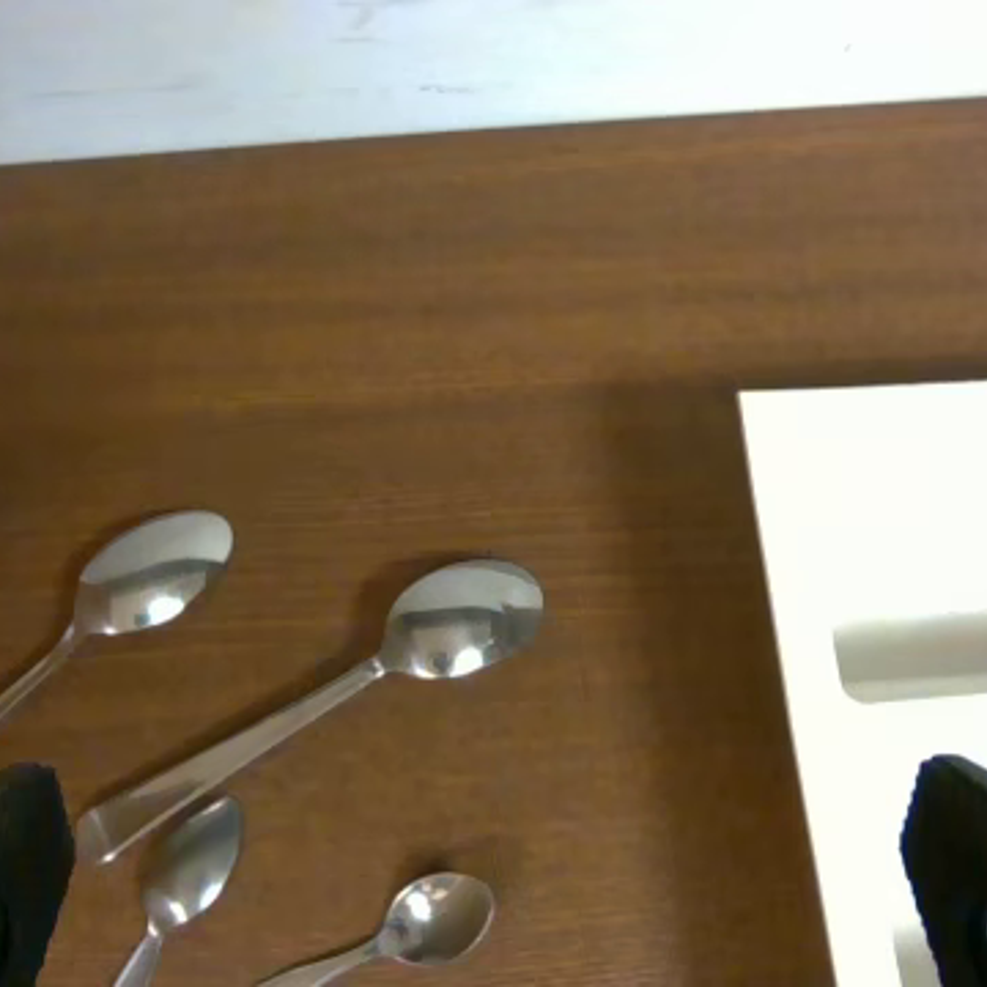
range to the shiny metal spoon @ x=201, y=851 (inches) ... 12.1
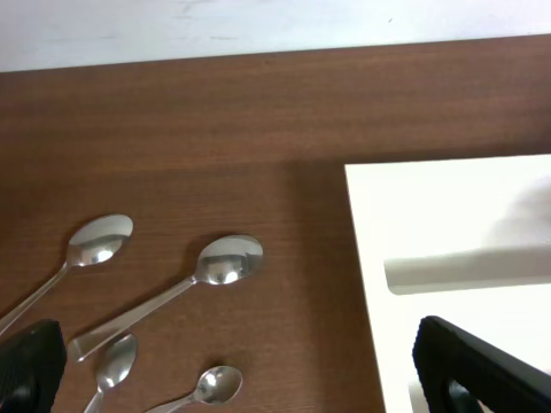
range to the shiny metal spoon @ x=99, y=239 (inches) ... 13.5
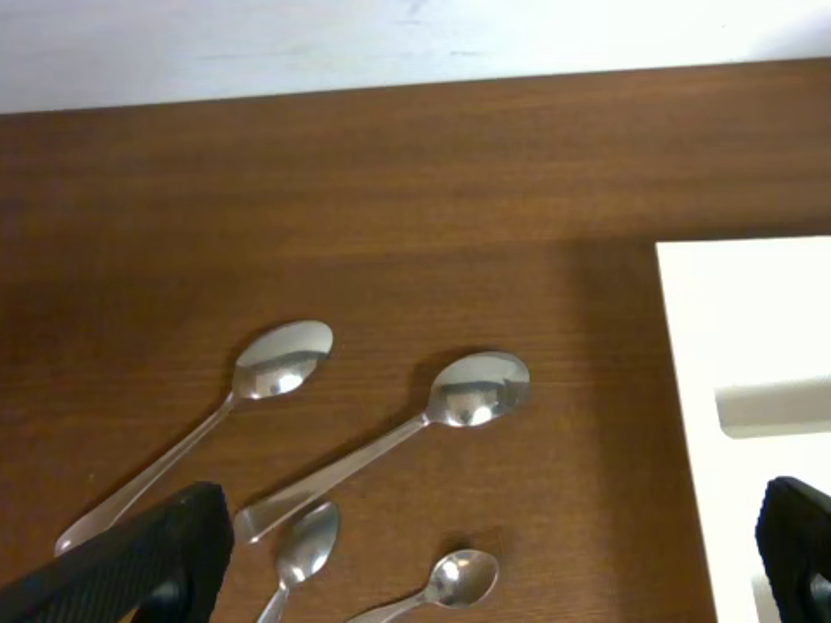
range to the shiny metal spoon @ x=307, y=551 (inches) ... 11.9
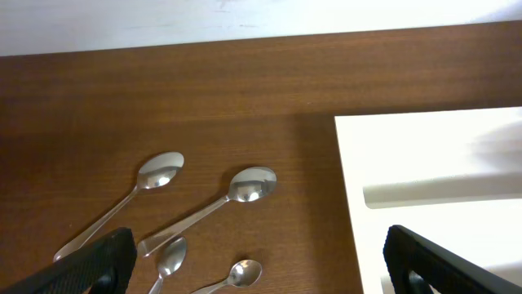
range to the shiny metal spoon @ x=160, y=168 (inches) ... 13.5
